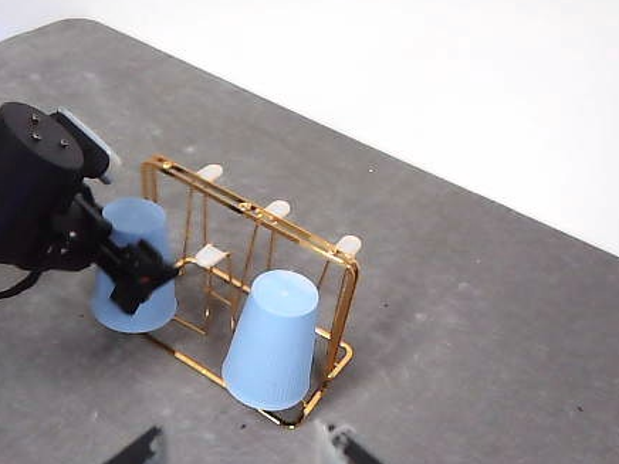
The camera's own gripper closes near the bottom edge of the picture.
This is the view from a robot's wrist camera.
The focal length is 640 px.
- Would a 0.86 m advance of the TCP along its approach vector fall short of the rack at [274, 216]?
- Nope.
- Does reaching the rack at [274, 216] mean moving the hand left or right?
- Right.
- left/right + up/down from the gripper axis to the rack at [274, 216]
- Right: 0.019 m, down: 0.045 m.
